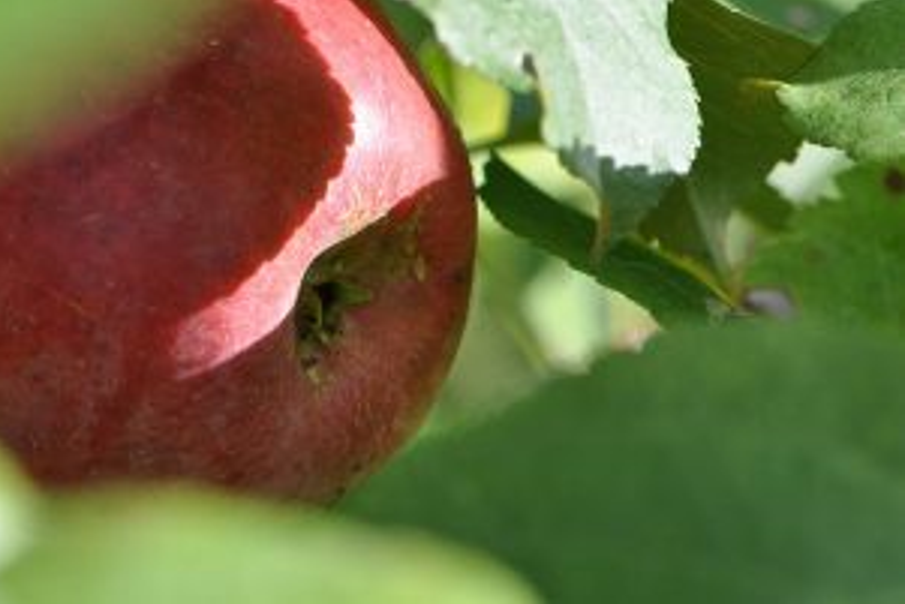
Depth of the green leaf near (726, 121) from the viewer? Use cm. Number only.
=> 45.2
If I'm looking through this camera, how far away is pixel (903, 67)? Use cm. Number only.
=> 43.6
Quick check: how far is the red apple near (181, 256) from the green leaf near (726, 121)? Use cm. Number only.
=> 8.1
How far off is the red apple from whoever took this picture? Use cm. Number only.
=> 40.7
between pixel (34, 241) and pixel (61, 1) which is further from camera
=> pixel (34, 241)
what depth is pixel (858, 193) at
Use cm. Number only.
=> 49.6
